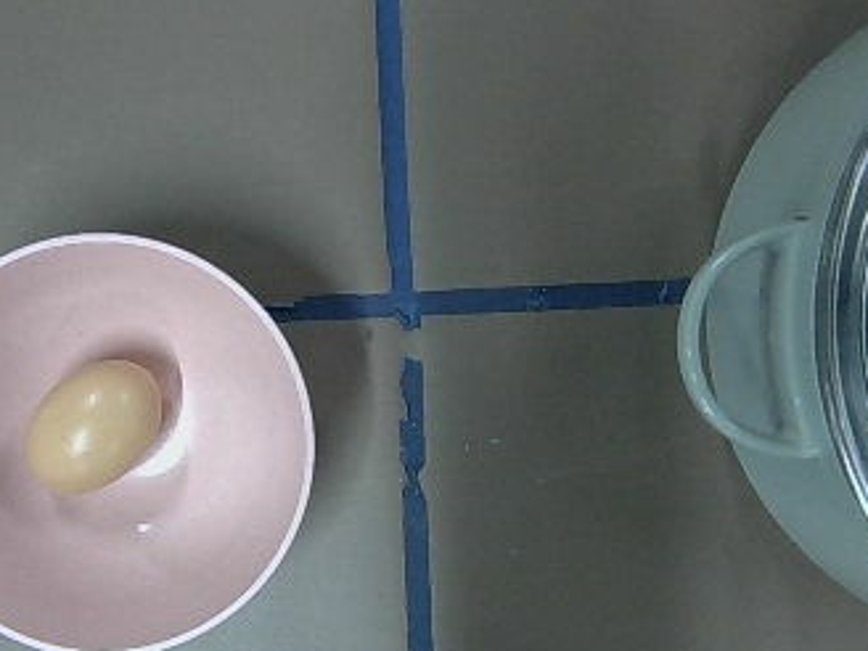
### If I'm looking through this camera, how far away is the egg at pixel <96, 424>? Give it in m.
I'd estimate 0.454 metres.

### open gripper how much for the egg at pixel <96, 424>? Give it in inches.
2.2 inches wide.

